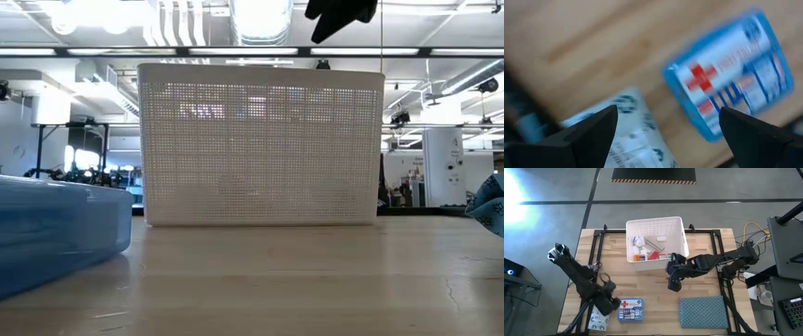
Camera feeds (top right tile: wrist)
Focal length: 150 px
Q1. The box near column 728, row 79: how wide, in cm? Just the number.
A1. 16.1

